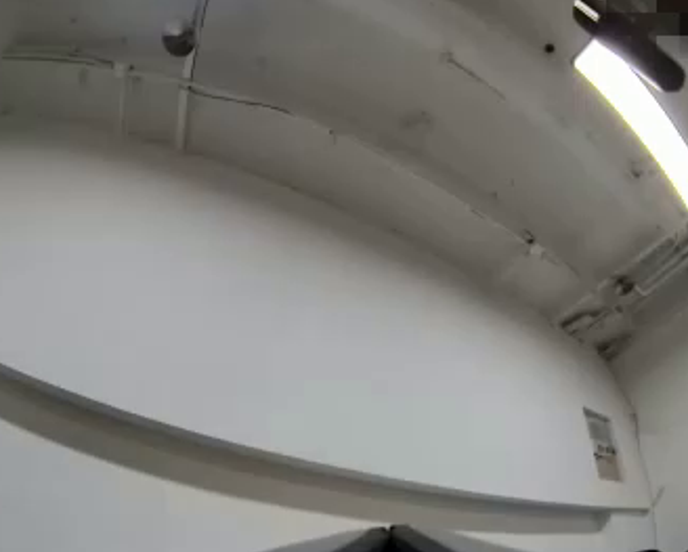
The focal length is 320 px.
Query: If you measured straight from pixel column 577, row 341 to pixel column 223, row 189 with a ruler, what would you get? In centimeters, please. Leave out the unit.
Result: 304.9
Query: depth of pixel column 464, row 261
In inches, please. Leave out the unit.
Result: 88.2
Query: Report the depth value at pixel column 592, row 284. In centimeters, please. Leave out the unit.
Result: 213.5
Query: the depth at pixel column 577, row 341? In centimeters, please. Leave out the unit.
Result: 243.6
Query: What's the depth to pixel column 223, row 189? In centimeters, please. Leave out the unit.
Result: 182.1
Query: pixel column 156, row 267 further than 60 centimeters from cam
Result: yes
